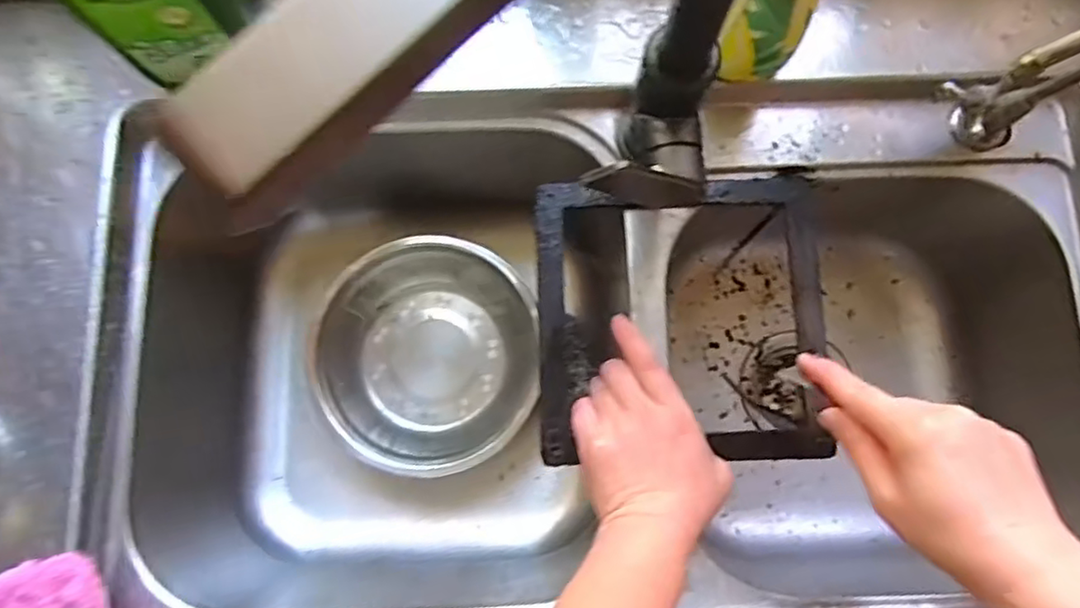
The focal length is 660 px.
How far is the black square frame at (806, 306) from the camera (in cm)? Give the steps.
Edges: (539, 327), (826, 327)
Physical span ≈ 20.7 cm
Span in pixels = 826 − 539 = 287 px
Depth = focal length × physical span ÷ span in pixels = 660 × 20.7 ÷ 287 = 47.6 cm
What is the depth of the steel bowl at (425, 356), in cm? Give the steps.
Edges: (427, 235), (427, 478)
Physical span ≈ 22.8 cm
Span in pixels = 478 − 235 = 243 px
Depth = focal length × physical span ÷ span in pixels = 660 × 22.8 ÷ 243 = 61.9 cm
